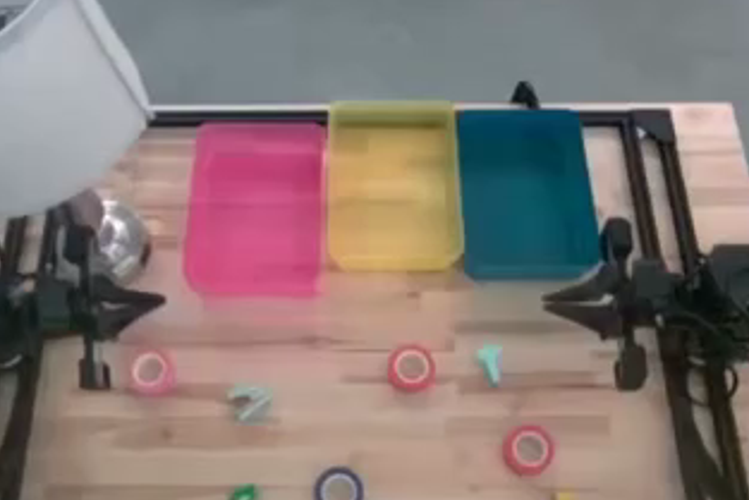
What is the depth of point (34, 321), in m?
0.847
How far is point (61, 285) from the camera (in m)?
0.808
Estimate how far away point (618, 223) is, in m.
0.861
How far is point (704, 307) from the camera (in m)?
0.817
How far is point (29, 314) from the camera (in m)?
0.849
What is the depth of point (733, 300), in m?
0.758
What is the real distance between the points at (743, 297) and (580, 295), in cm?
16.8
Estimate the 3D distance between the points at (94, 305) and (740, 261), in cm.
69.3
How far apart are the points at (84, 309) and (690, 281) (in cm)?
67.7
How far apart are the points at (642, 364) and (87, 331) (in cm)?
60.2
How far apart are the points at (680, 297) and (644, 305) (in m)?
0.064
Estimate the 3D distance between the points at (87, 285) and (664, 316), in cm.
62.4
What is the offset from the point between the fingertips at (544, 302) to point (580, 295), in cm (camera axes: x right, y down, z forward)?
3.9, -0.9, -0.6
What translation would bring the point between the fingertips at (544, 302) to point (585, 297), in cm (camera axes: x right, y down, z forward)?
4.8, -0.5, 0.4
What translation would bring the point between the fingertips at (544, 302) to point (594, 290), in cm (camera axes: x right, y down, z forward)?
5.1, -1.5, -1.7
